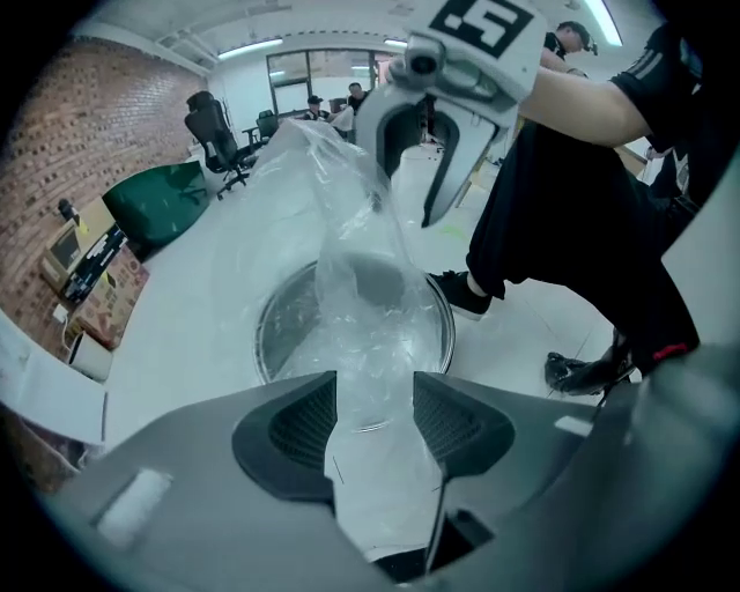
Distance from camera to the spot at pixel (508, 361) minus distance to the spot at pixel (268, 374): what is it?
The spot at pixel (508, 361) sits 26.6 centimetres further back.

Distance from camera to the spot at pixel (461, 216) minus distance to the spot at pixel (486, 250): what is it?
The spot at pixel (461, 216) sits 64.0 centimetres further back.

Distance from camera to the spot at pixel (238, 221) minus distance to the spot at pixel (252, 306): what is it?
The spot at pixel (238, 221) sits 46.2 centimetres further back.

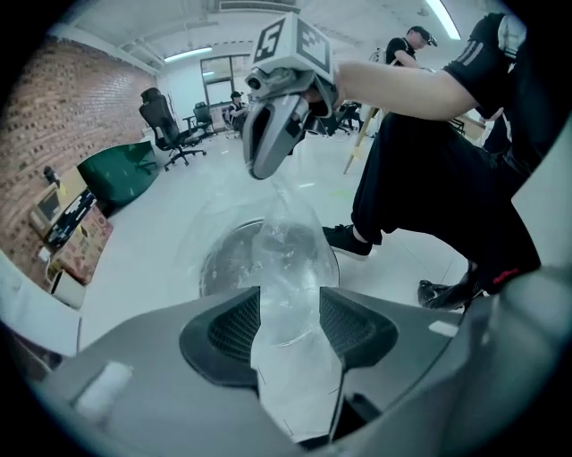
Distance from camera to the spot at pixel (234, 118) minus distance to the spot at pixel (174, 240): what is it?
The spot at pixel (234, 118) sits 154.9 centimetres further back.

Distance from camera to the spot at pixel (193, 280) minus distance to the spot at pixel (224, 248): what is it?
The spot at pixel (193, 280) sits 21.6 centimetres further back.

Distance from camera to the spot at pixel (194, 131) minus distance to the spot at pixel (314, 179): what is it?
The spot at pixel (194, 131) sits 48.6 centimetres further back.

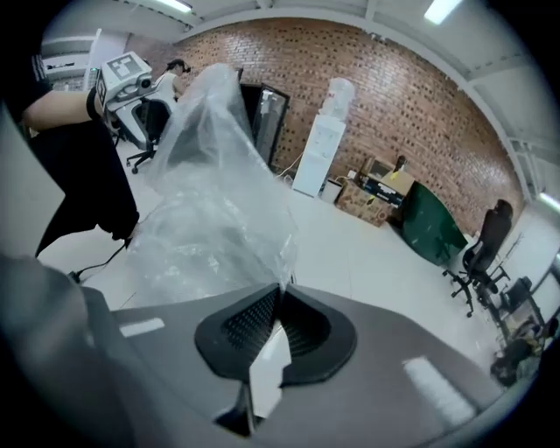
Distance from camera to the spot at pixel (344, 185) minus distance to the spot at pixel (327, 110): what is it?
The spot at pixel (344, 185) sits 35.4 centimetres further back.

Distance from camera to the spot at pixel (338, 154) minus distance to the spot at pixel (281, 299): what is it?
The spot at pixel (338, 154) sits 143.7 centimetres further back.

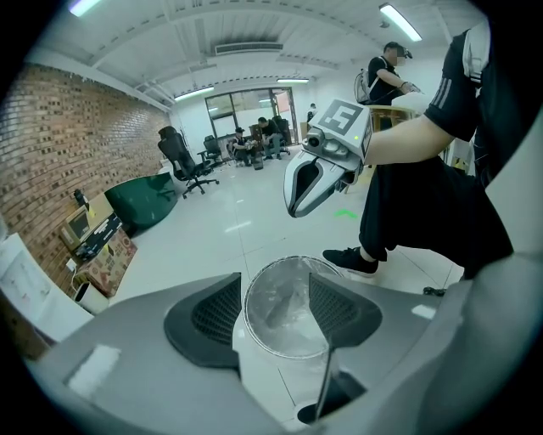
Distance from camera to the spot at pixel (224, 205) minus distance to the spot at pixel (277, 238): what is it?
The spot at pixel (224, 205) sits 57.8 centimetres further back.

